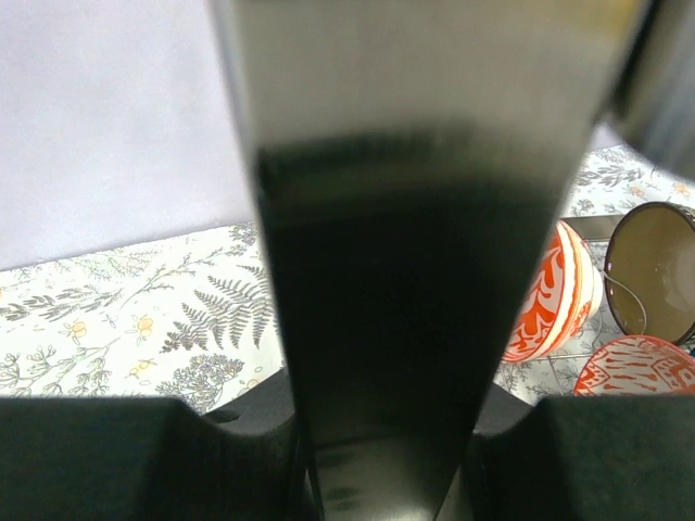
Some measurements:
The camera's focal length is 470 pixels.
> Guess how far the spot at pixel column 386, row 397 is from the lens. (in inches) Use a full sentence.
The distance between the lens and the spot at pixel column 386, row 397 is 2.5 in.
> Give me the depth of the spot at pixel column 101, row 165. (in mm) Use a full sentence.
The spot at pixel column 101, row 165 lies at roughly 436 mm from the camera.
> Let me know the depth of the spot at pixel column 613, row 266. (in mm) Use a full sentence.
The distance between the lens and the spot at pixel column 613, row 266 is 394 mm.
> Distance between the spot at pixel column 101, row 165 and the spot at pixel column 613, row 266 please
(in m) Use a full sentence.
The segment joining the spot at pixel column 101, row 165 and the spot at pixel column 613, row 266 has a length of 0.465 m.
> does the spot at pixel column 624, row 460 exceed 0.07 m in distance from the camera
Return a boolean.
false
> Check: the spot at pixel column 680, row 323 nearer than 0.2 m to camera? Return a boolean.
false
